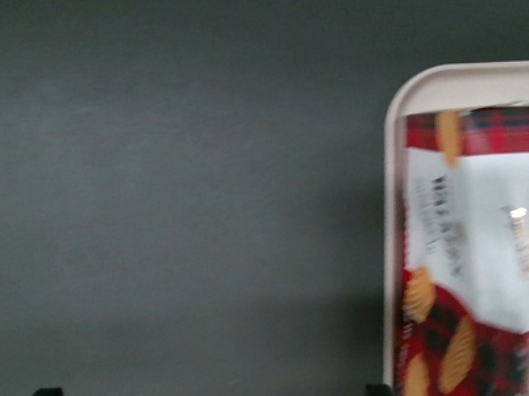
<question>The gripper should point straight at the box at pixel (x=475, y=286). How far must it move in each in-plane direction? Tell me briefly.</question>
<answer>Slide 107 mm right and 20 mm up.</answer>
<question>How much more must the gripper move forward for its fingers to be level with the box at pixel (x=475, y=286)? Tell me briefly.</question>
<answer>Approx. 52 mm.</answer>
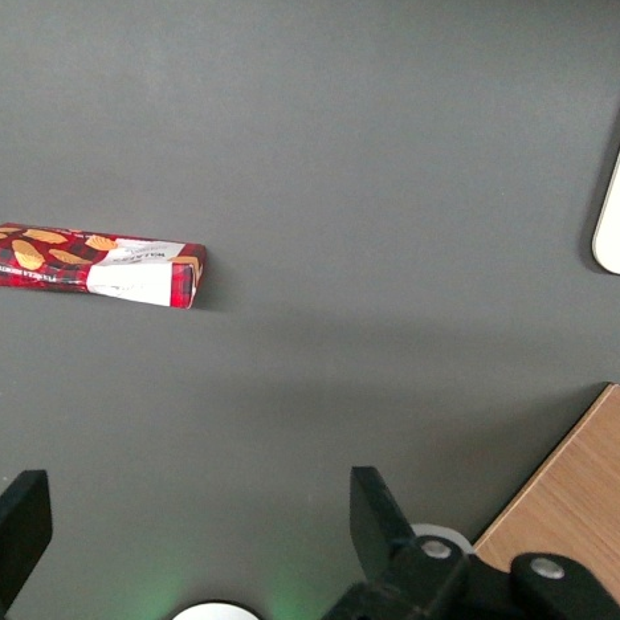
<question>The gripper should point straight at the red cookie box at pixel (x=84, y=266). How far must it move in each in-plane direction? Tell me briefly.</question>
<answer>Slide 118 mm left and 40 mm up.</answer>
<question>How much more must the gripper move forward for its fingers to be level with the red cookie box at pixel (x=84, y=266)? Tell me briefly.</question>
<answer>Approx. 299 mm.</answer>
